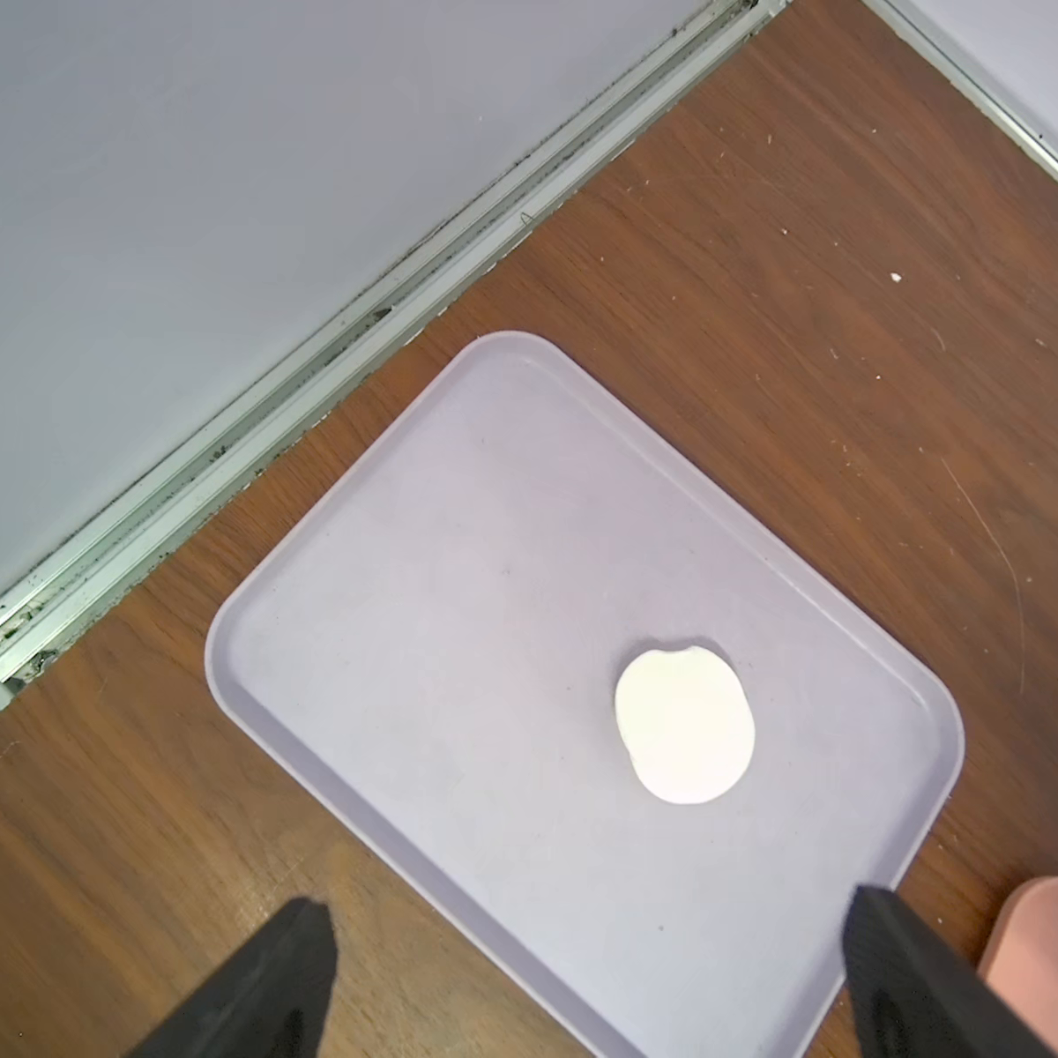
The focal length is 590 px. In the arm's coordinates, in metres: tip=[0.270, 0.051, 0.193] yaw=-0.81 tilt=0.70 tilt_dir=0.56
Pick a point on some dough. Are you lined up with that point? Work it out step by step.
Dough: at (685, 718)
Where the gripper would land if it went straight down: (492, 773)
Offset right in the image ≈ 0.092 m
Offset up in the image ≈ 0.023 m
Image right, in the arm's axes = (cos(yaw), sin(yaw)) = (cos(-0.81), sin(-0.81)) = (0.689, -0.724)
Image up, in the arm's axes = (-sin(yaw), cos(yaw)) = (0.724, 0.689)
Move = offset right × image right + offset up × image up = 0.092 × (0.689, -0.724) + 0.023 × (0.724, 0.689) = (0.080, -0.051) m
Target = tip + move = (0.270, 0.051) + (0.080, -0.051) = (0.350, 0.000) m
Length of the move = √(0.080² + (-0.051)²) = 0.095 m
Lined up (within 0.02 m)? 0.095 ≥ 0.02, so no
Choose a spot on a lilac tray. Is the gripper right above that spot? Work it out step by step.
Lilac tray: at (520, 545)
Where the gripper would land if it went straight down: (492, 773)
Offset right in the image ≈ 0.012 m
Offset up in the image ≈ 0.103 m
Image right, in the arm's axes = (cos(yaw), sin(yaw)) = (cos(-0.81), sin(-0.81)) = (0.689, -0.724)
Image up, in the arm's axes = (-sin(yaw), cos(yaw)) = (0.724, 0.689)
Move = offset right × image right + offset up × image up = 0.012 × (0.689, -0.724) + 0.103 × (0.724, 0.689) = (0.083, 0.062) m
Target = tip + move = (0.270, 0.051) + (0.083, 0.062) = (0.353, 0.113) m
Length of the move = √(0.083² + 0.062²) = 0.104 m
Lined up (within 0.02 m)? 0.104 ≥ 0.02, so no
